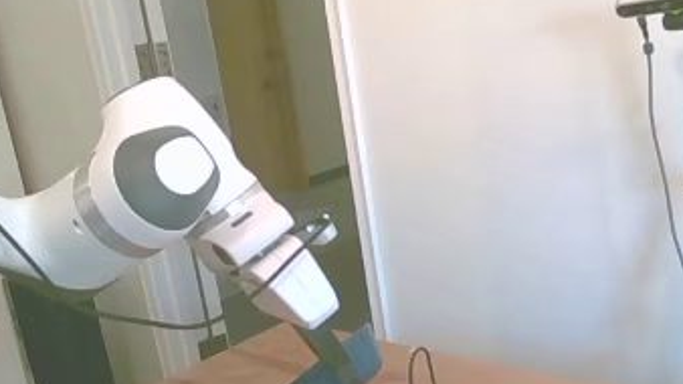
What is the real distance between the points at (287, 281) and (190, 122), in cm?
17.0
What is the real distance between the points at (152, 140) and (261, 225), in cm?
11.6
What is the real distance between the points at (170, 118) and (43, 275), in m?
0.17
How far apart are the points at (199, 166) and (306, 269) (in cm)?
12.6
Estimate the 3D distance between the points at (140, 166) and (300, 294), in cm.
17.0
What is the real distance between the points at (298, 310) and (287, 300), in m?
0.01
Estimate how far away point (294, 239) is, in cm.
69.6
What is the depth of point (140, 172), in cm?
61.9
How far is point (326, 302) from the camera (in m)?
0.70
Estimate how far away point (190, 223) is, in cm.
65.2
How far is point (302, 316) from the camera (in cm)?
69.0
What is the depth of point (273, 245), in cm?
69.7
